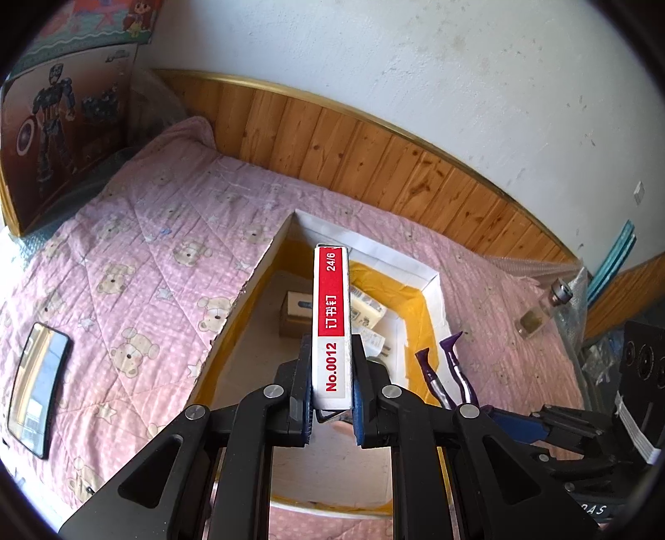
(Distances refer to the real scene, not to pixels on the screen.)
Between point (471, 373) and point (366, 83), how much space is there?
654mm

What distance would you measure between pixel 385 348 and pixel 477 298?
359 mm

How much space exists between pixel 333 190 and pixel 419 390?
549 millimetres

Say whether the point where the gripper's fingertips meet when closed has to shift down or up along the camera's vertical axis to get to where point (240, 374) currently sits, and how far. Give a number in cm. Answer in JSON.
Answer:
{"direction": "down", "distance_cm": 7.8}

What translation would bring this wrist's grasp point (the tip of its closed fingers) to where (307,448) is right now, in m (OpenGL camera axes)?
(-0.023, -0.154, -0.102)

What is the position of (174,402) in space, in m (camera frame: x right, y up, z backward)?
(-0.165, -0.136, -0.214)

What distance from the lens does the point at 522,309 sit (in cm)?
63.2

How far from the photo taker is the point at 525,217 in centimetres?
63.0

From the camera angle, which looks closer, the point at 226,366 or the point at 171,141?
the point at 226,366

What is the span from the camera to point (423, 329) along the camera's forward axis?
0.329m

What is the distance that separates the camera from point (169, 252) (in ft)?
1.127

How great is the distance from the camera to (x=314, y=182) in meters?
0.660

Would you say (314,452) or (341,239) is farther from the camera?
(341,239)

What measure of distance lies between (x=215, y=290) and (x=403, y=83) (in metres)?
0.590

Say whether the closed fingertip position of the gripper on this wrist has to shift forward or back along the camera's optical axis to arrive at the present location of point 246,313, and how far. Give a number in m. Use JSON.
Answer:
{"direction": "forward", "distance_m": 0.117}

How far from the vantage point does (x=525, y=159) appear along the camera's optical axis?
515mm

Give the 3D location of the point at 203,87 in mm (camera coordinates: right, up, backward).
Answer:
(-328, 492, -479)

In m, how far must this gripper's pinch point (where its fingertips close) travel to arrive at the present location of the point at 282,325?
0.193

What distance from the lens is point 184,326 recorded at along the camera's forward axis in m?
0.279

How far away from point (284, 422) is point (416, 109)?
2.164ft

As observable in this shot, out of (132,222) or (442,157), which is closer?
(132,222)

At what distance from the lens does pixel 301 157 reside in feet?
2.012

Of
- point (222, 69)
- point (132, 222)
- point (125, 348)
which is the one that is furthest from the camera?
point (222, 69)

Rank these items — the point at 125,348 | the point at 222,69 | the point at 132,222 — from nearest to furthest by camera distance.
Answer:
the point at 125,348
the point at 132,222
the point at 222,69

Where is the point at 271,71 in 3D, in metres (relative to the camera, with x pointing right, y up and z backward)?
(-0.138, 0.492, -0.464)

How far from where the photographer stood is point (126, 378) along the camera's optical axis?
203 millimetres

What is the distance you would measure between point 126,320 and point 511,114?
0.899 metres
